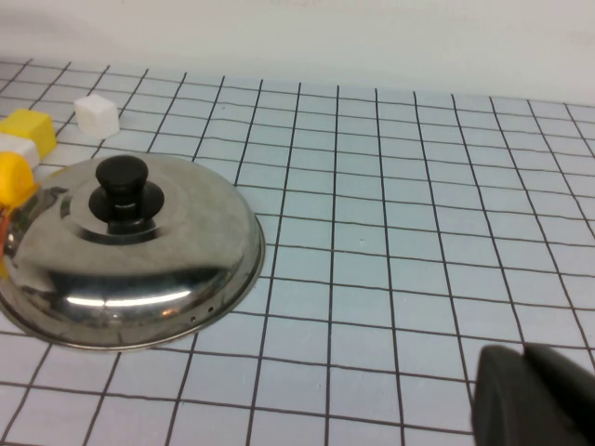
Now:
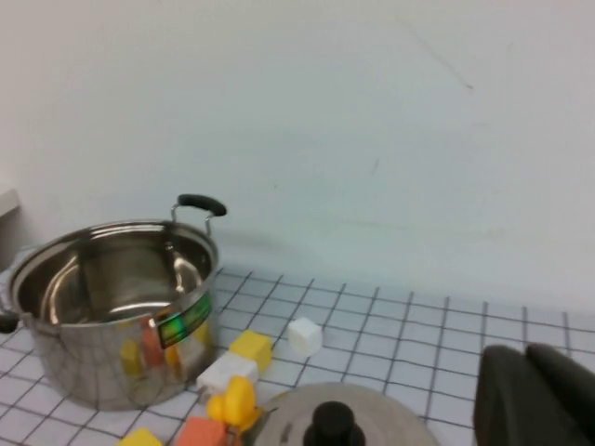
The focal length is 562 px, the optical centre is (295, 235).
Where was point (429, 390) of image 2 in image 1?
[241, 161]
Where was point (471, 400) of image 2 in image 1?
[283, 167]
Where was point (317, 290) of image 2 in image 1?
[114, 75]
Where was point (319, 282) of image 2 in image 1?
[116, 68]
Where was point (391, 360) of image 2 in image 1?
[200, 138]
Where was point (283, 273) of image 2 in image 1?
[72, 60]
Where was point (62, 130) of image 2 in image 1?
out of view
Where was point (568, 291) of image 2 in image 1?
[380, 65]
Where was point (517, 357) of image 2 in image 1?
on the gripper
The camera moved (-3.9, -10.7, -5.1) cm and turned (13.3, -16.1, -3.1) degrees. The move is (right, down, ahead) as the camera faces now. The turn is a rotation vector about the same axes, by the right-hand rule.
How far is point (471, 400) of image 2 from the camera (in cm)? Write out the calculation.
In image 1: (283, 167)
Lens distortion: small
Corrected for the turn = (283, 167) rotated by (-13.3, 16.1, 3.1) degrees = (445, 303)
Shift in y = 303 - 400 = -97 px
Pixels from centre = 303 - 235 = 68 px
Depth = (focal length × move down - pixels from centre × move ahead) / shift = (562 × (-10.7) - 68 × (-5.1)) / (-97) = (-6013.4 - (-346.8)) / (-97) = -5666.6 / (-97) = 58.4 cm
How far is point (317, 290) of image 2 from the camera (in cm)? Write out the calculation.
In image 1: (114, 75)
Lens distortion: small
Corrected for the turn = (114, 75) rotated by (-13.3, 16.1, 3.1) degrees = (287, 210)
Shift in y = 210 - 290 = -80 px
Pixels from centre = 210 - 235 = -25 px
Depth = (focal length × move down - pixels from centre × move ahead) / shift = (562 × (-10.7) - (-25) × (-5.1)) / (-80) = (-6013.4 - 127.5) / (-80) = -6140.9 / (-80) = 76.8 cm
